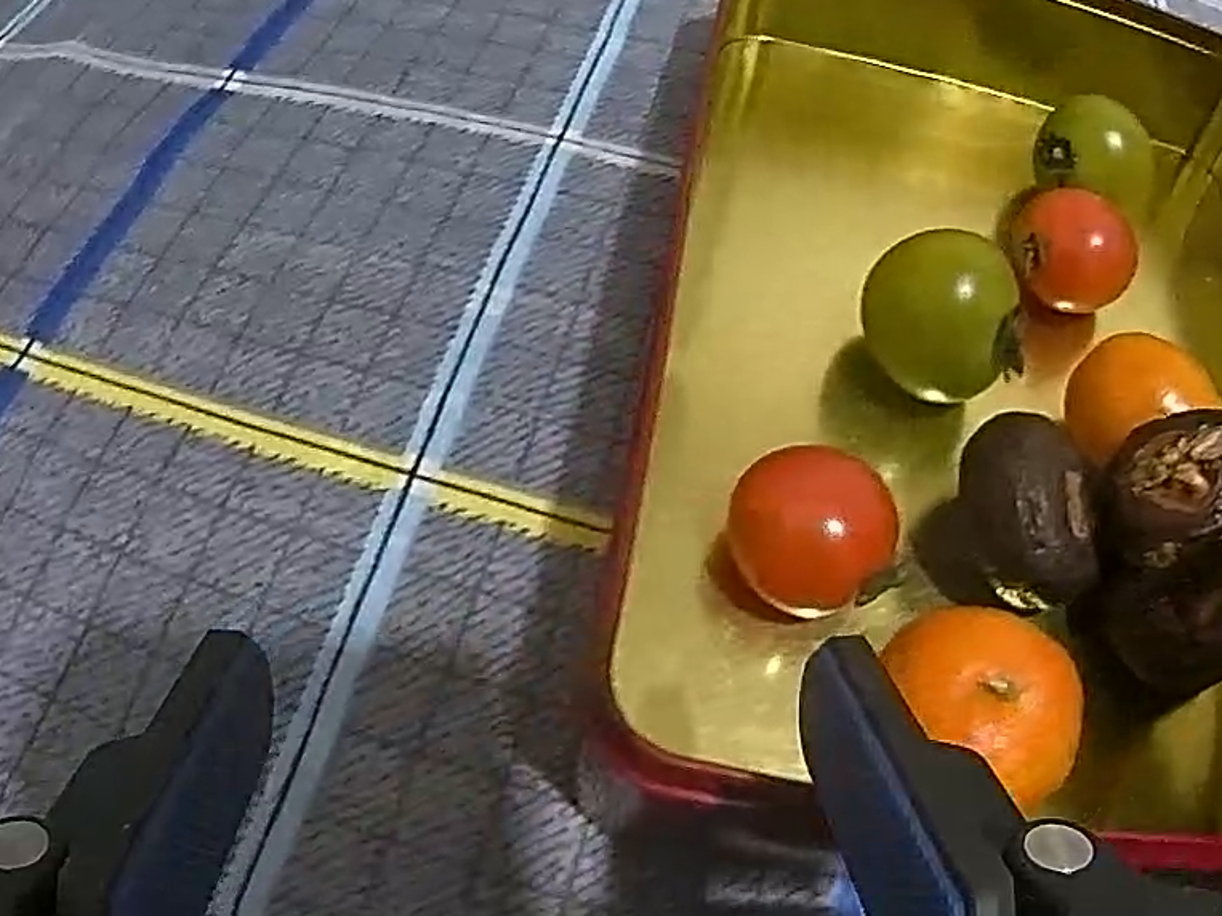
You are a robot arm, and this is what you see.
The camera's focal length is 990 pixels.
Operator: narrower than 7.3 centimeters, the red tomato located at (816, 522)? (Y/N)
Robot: Y
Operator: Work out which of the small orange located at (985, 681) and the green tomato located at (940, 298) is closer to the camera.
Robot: small orange
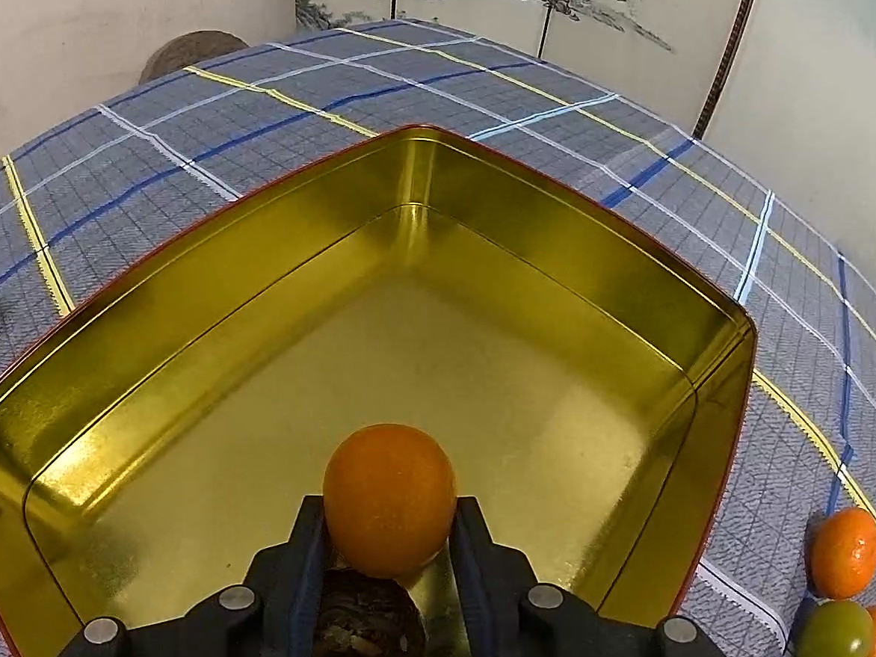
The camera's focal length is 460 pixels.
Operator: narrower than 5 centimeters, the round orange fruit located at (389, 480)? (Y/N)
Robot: Y
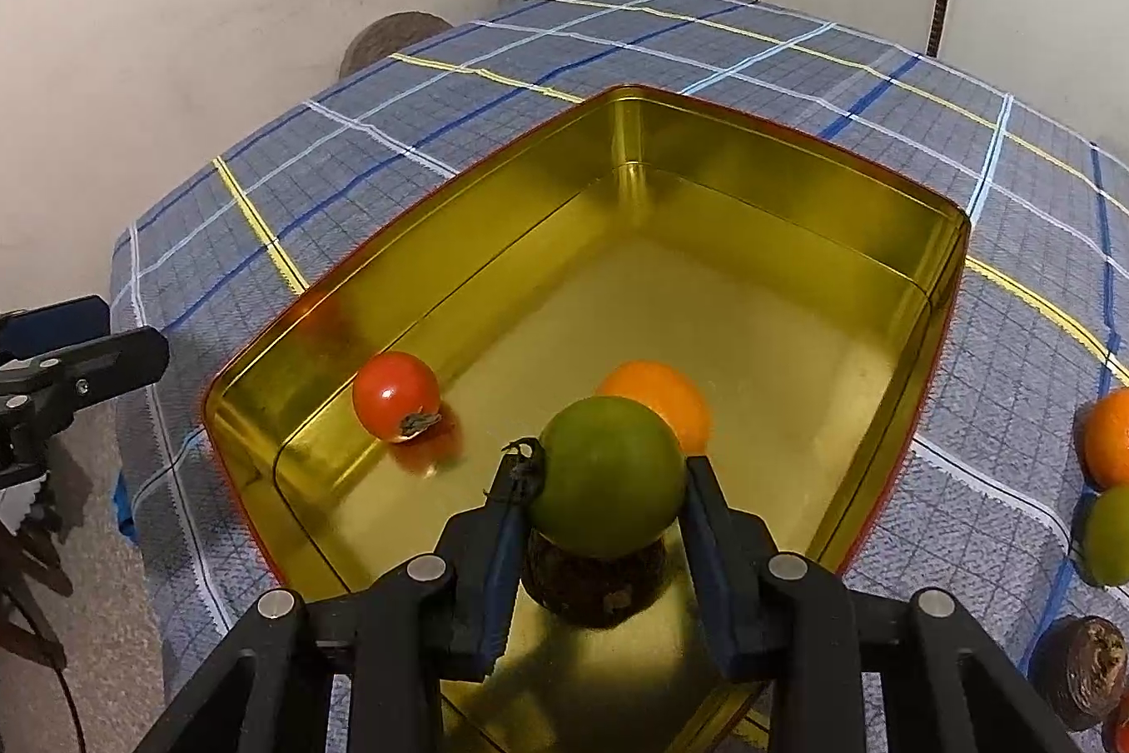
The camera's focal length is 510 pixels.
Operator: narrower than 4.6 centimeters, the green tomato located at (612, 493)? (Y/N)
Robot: Y
